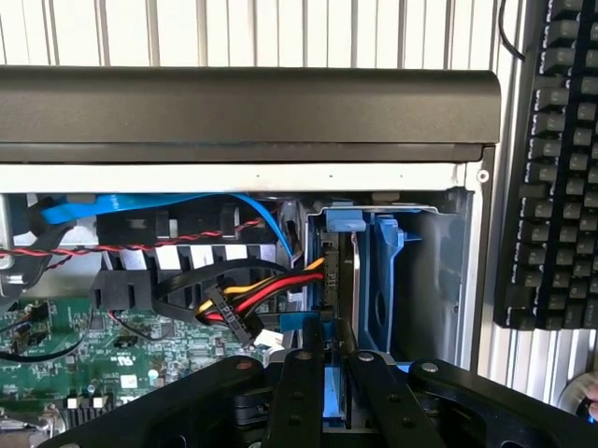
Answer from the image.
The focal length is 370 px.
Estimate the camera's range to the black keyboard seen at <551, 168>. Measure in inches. roughly 11.1 inches
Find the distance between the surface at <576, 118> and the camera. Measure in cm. roughly 27.9 centimeters
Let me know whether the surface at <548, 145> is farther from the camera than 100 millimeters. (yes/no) yes
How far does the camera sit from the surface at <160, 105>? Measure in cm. roughly 13.7 centimeters
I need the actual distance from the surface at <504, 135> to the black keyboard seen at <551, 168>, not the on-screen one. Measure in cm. roughly 5.1 centimeters
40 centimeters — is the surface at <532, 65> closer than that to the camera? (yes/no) yes
